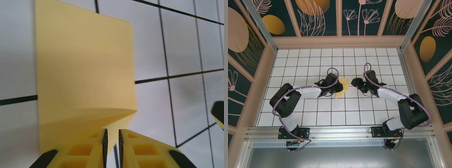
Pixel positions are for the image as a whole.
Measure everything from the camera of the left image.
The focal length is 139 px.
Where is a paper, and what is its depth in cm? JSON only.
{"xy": [84, 70], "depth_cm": 12.8}
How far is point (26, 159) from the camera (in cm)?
10.1
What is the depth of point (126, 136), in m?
0.08
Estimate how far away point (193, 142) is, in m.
0.22
